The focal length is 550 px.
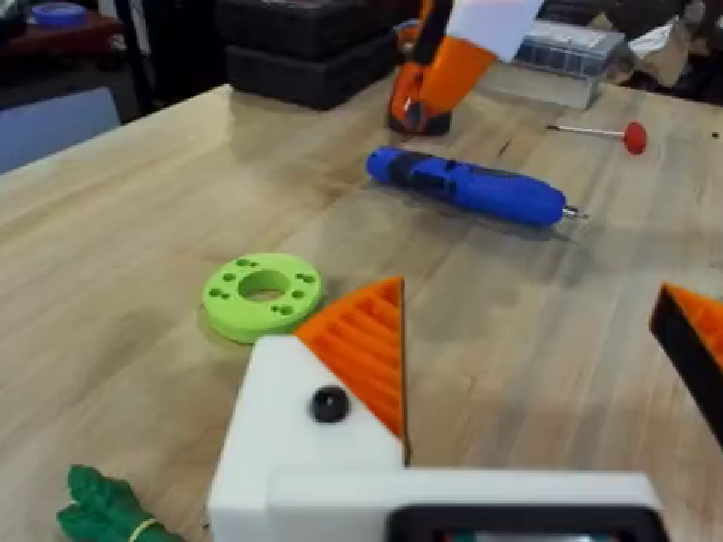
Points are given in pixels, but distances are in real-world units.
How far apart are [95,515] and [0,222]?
1.156ft

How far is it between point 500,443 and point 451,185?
0.904 feet

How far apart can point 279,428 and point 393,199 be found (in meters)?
0.45

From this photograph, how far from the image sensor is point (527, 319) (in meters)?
0.42

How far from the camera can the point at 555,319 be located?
0.42 meters

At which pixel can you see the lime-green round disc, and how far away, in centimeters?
(262, 291), 44.0 centimeters

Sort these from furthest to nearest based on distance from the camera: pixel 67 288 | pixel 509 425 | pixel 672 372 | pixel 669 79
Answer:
pixel 669 79 → pixel 67 288 → pixel 672 372 → pixel 509 425

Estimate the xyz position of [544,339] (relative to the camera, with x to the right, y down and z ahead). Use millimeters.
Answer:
(138, 52, 403)

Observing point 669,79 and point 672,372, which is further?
point 669,79

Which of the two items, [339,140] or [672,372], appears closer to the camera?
[672,372]

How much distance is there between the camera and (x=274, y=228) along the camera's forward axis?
517 mm

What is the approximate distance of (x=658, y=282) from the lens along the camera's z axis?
0.46m

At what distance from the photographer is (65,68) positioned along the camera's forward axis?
1.55m

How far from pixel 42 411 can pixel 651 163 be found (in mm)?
660

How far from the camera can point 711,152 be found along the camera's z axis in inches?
26.57

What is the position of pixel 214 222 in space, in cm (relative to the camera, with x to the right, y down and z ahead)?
(-13.7, -4.6, 52.5)

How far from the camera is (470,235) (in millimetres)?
513

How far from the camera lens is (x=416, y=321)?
1.368ft
